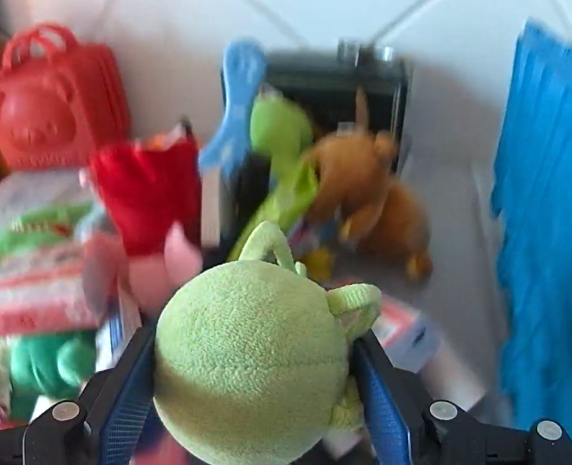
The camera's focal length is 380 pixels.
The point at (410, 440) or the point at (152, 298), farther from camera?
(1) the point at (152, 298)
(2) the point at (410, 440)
1
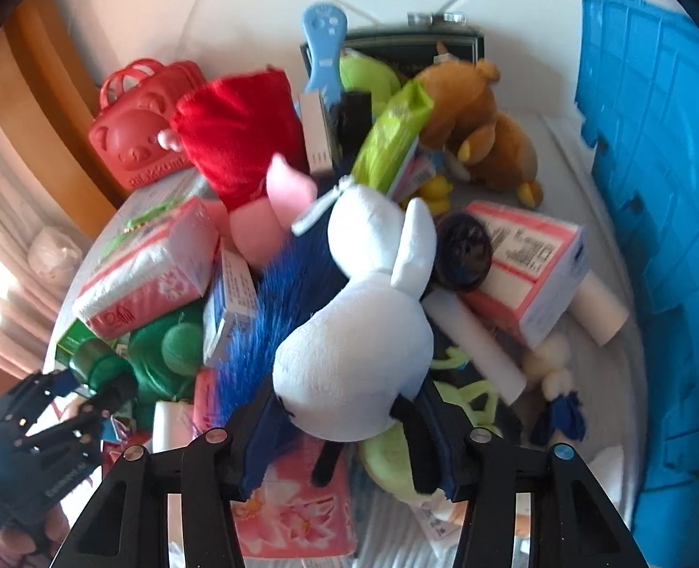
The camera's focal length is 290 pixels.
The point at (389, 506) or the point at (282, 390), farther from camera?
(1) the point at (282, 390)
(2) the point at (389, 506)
2
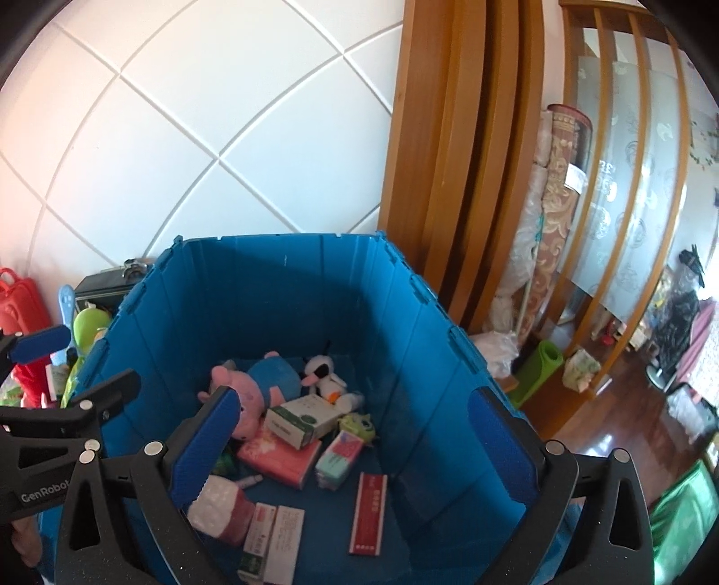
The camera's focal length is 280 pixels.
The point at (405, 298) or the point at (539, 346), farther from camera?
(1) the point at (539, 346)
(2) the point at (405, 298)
1
